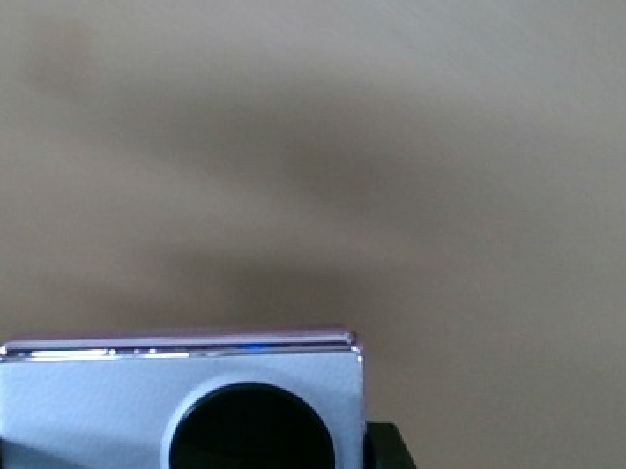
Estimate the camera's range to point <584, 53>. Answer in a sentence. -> It's about 250 mm away.
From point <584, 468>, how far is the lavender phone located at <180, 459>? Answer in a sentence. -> It's about 212 mm.
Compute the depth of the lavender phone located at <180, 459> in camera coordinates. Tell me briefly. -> 139 mm, roughly.
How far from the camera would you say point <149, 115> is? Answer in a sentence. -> Its depth is about 259 mm.
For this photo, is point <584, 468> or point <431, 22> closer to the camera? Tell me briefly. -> Point <431, 22>, I think.
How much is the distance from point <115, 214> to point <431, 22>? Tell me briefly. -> Looks like 142 mm.
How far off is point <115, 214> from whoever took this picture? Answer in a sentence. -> Its depth is about 271 mm.
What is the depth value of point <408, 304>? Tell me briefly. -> Estimated at 278 mm.
